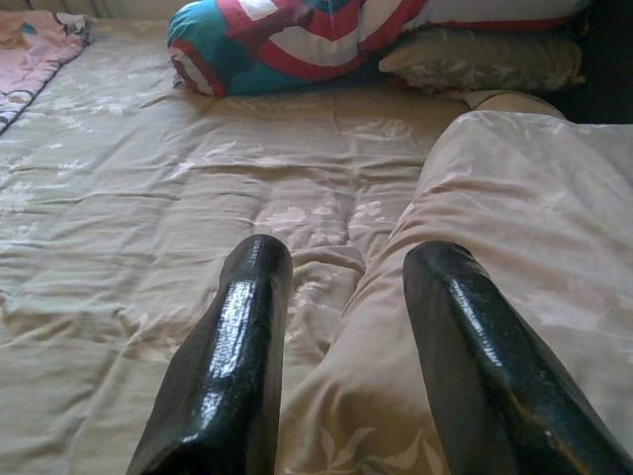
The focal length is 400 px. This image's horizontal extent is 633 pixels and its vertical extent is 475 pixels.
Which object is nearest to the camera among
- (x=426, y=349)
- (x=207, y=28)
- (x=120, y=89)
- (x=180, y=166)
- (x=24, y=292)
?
(x=426, y=349)

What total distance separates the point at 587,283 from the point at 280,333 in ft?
1.197

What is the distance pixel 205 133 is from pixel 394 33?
430mm

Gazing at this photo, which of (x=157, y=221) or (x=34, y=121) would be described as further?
(x=34, y=121)

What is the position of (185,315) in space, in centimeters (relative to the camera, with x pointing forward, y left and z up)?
(46.3, 15.3, -9.2)

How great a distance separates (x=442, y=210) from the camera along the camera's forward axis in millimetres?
461

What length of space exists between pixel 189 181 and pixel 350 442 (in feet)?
1.694

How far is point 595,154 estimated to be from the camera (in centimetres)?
51.6

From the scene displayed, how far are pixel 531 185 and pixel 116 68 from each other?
39.42 inches

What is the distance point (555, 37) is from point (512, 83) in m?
0.120

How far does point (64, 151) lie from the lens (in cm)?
73.4

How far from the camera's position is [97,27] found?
1.226 m

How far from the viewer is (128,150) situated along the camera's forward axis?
0.742 metres

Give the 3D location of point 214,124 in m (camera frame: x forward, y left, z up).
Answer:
(0.817, 0.210, 0.230)

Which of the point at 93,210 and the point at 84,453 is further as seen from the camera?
the point at 93,210

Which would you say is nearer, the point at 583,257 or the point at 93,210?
the point at 583,257

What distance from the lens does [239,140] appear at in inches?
30.59

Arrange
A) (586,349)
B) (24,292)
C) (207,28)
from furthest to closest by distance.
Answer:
(207,28) → (24,292) → (586,349)

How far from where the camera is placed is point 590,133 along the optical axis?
0.564 m

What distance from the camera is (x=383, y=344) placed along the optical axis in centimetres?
31.1

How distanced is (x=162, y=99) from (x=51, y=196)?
1.179 feet

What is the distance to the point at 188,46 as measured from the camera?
822 millimetres

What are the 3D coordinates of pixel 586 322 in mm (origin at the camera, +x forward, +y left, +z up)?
(317, -218, -69)
